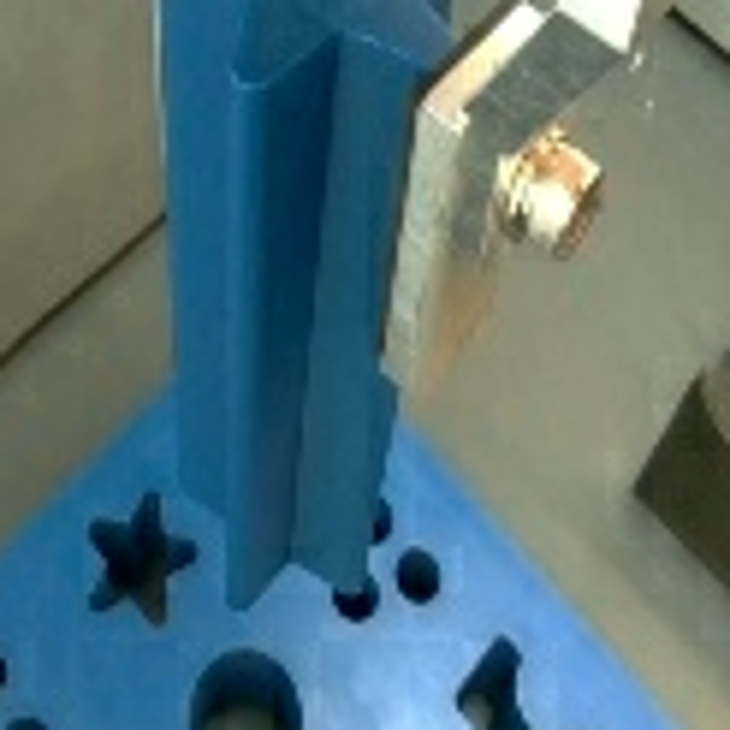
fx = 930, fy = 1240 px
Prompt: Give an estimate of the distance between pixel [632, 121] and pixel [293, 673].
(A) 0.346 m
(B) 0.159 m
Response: A

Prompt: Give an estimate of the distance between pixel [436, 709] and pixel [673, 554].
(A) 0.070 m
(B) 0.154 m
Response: B

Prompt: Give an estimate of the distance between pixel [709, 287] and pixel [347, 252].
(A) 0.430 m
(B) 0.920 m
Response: A

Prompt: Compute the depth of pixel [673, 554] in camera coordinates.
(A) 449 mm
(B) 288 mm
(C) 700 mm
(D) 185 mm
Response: A

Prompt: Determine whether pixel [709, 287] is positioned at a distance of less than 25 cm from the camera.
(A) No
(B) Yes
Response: A

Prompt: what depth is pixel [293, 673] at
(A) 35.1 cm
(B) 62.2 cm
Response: A

